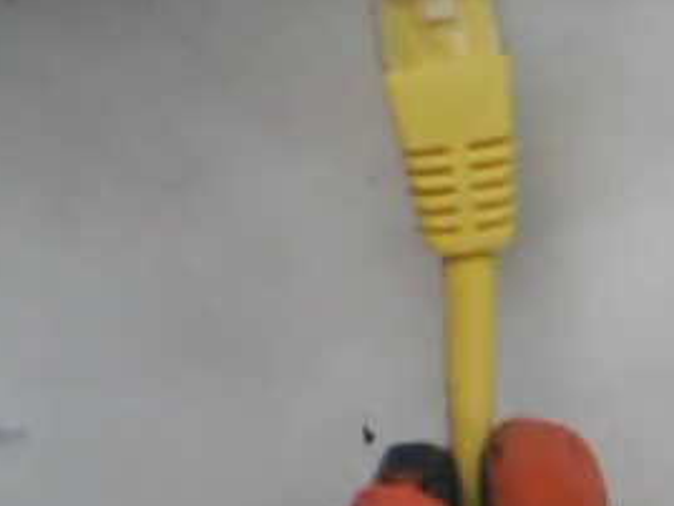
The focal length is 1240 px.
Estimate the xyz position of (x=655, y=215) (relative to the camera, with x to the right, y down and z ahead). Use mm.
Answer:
(43, -5, 163)

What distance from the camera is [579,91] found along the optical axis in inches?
6.16

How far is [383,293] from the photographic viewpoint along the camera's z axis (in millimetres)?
162

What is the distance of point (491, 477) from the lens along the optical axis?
0.106 metres

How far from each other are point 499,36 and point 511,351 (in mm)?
66

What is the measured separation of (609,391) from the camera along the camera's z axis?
6.70 inches

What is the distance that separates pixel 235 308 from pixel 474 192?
0.054m

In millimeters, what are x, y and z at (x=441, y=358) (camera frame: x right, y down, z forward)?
(14, 14, 166)

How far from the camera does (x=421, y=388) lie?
16.7cm

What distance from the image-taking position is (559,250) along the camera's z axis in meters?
0.163

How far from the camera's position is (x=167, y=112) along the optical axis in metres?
0.152

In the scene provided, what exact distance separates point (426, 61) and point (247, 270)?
0.181ft

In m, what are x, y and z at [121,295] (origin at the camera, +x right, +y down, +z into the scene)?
(-0.027, 0.005, 0.159)

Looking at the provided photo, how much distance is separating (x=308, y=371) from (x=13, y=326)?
0.037 metres

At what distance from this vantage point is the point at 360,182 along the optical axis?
0.516 feet

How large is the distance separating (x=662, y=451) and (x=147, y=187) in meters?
0.081

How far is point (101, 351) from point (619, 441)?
0.072 meters

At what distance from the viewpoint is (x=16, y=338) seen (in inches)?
6.26
